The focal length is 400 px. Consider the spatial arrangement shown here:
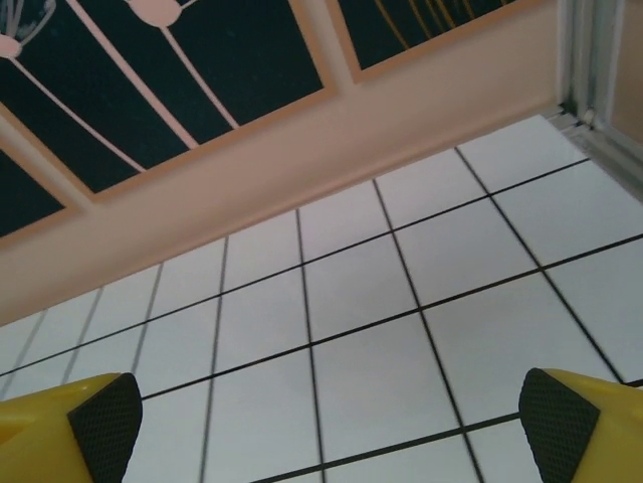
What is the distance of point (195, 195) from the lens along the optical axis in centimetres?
49.9

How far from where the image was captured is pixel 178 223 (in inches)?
20.62

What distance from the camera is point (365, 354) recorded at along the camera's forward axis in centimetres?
32.3

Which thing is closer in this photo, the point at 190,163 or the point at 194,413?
the point at 194,413

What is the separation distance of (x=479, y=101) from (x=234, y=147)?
0.950 ft

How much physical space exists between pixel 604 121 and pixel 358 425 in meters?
0.38

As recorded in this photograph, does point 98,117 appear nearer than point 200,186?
Yes

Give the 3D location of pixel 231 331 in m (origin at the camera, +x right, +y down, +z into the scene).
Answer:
(-0.090, 0.086, 0.397)

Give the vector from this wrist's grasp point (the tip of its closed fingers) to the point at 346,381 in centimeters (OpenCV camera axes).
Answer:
(1.8, 7.3, 22.0)

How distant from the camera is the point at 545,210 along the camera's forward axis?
0.35m

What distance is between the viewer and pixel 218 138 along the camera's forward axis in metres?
0.45

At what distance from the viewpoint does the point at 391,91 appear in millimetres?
439

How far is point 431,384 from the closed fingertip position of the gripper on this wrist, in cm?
21.9

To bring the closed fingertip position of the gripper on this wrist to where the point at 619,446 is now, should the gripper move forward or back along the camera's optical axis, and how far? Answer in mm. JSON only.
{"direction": "back", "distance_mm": 30}

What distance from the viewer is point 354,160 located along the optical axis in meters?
0.49

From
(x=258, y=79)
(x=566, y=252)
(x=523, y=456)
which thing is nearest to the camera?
(x=523, y=456)

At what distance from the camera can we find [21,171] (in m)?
0.45

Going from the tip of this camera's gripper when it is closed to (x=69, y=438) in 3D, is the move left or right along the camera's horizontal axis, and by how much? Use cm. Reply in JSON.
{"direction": "left", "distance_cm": 4.7}

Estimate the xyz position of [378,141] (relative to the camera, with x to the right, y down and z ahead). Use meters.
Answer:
(0.069, -0.125, 0.477)

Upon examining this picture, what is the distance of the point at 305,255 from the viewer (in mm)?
431

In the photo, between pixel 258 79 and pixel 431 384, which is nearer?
pixel 431 384

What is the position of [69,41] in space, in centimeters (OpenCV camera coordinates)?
(-23.8, -19.3, 37.2)

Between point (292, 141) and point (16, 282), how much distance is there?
0.44 meters

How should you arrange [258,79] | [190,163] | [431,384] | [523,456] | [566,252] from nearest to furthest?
[523,456] < [431,384] < [566,252] < [258,79] < [190,163]

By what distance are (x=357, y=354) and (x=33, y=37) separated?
41.3 centimetres

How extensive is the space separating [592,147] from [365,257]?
0.24 meters

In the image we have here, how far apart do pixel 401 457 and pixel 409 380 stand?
5.3 cm
